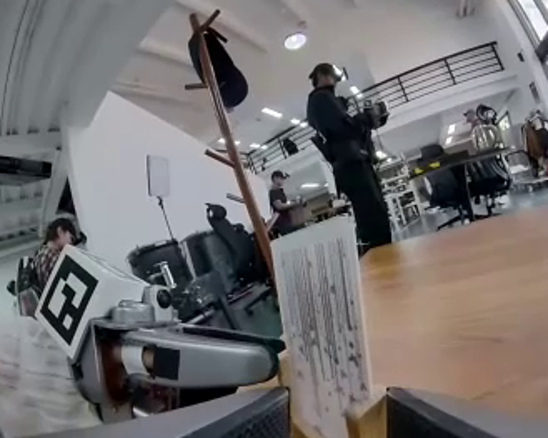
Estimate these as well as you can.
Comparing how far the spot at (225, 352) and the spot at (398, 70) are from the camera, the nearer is the spot at (225, 352).
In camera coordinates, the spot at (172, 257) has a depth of 278 centimeters.
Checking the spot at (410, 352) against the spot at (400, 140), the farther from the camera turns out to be the spot at (400, 140).
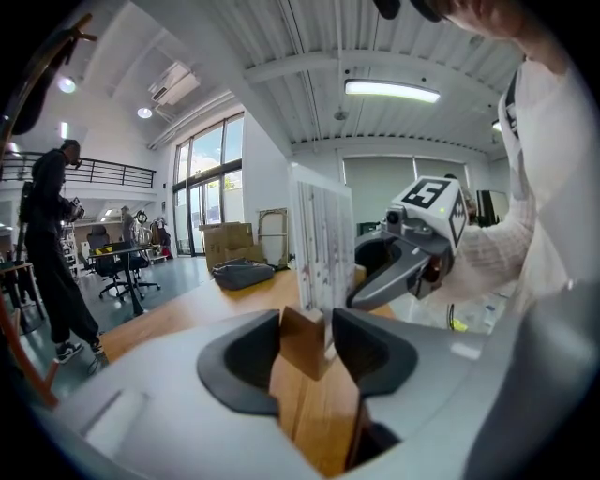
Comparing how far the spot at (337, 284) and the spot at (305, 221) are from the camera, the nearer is the spot at (305, 221).
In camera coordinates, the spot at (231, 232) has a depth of 251 centimeters.
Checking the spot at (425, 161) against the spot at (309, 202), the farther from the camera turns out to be the spot at (425, 161).
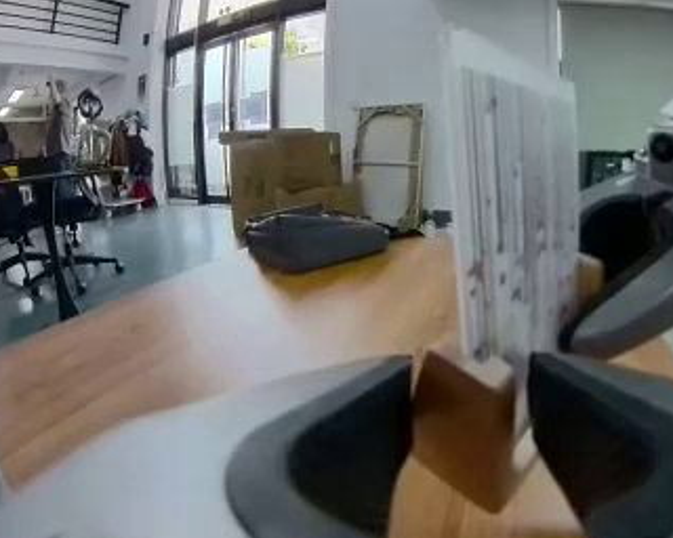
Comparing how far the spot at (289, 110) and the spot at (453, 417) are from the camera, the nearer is the spot at (453, 417).
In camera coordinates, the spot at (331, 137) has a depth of 267 centimeters.
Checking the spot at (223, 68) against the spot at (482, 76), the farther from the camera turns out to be the spot at (223, 68).
